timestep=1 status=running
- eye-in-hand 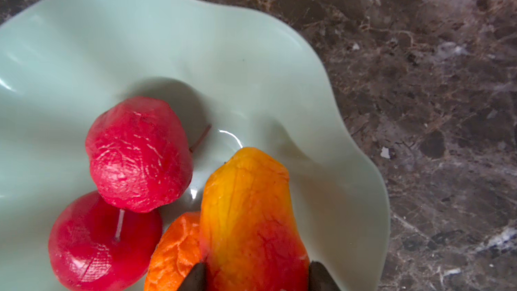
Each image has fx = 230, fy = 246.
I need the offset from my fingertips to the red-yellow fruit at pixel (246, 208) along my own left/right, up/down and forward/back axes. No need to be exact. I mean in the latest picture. 0cm left, 3cm up, 0cm forward
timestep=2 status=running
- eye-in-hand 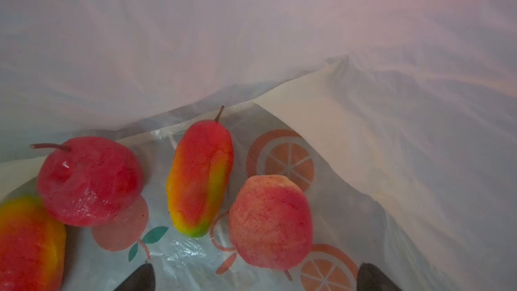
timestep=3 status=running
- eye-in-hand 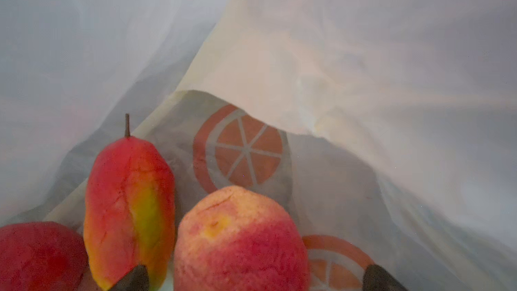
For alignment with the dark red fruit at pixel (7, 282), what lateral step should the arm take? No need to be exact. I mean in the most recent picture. 12cm left
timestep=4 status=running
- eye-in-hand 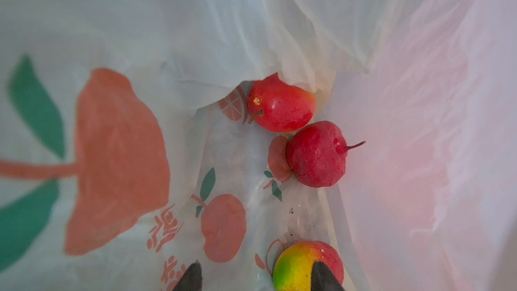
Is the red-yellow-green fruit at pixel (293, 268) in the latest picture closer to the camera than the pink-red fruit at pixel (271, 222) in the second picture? No
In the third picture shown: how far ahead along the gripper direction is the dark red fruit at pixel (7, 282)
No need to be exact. 1cm
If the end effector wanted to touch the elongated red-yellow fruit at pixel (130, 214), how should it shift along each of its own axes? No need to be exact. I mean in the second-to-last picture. 6cm left, 1cm up, 2cm forward
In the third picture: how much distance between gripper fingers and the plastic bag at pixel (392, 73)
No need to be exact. 14cm
